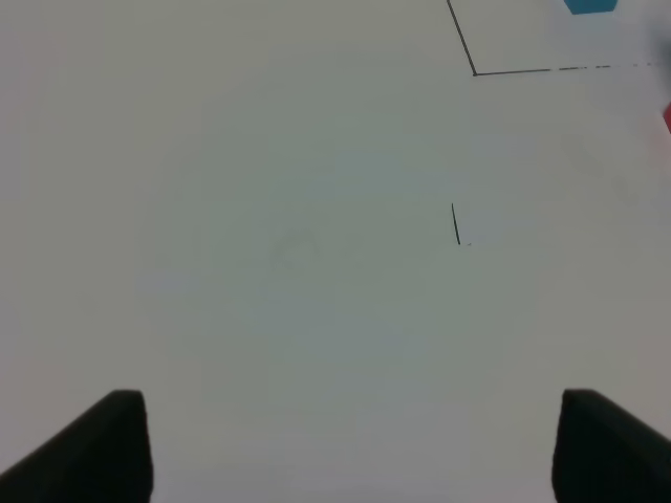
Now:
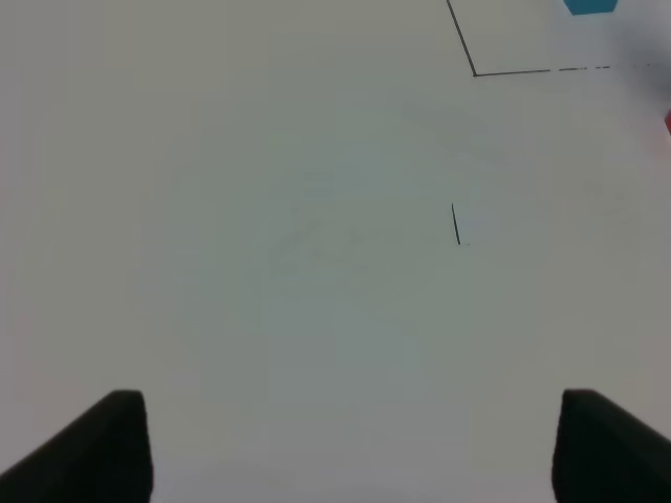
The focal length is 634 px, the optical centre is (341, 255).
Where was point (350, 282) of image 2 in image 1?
[350, 282]
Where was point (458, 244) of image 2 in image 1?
[458, 245]
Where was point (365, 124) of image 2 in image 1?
[365, 123]
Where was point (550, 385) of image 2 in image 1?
[551, 385]
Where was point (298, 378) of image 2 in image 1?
[298, 379]
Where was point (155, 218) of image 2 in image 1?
[155, 218]
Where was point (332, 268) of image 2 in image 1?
[332, 268]
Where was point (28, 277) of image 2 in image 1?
[28, 277]
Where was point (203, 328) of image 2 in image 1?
[203, 328]
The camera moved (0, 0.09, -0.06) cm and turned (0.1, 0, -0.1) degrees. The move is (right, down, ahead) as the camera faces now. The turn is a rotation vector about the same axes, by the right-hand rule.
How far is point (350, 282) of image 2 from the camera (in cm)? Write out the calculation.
Same point in image 1: (350, 282)
Lens distortion: small
With the camera's turn undone = (350, 282) rotated by (-0.1, 0, 0.1) degrees = (350, 283)
Disparity in y = 283 − 282 = 1 px, too small to triangulate
Estimated depth ≈ 40.8 cm
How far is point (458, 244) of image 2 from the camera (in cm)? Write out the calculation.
Same point in image 1: (458, 245)
Lens distortion: small
With the camera's turn undone = (458, 245) rotated by (-0.1, 0, 0.1) degrees = (458, 246)
Disparity in y = 246 − 244 = 2 px, too small to triangulate
Estimated depth ≈ 42.9 cm
